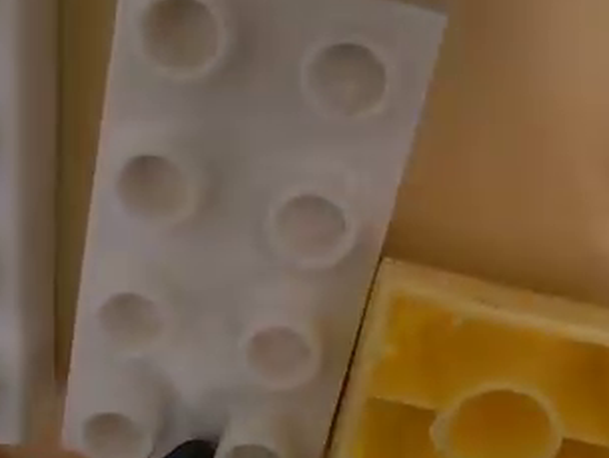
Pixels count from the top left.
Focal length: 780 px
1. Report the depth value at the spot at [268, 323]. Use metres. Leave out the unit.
0.089
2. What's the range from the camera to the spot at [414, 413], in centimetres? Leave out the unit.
9.0
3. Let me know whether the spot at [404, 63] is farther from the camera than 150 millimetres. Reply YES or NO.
NO
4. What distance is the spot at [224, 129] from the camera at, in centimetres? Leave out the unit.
8.3
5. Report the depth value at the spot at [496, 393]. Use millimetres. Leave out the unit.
86
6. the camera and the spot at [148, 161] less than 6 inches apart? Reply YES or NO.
YES
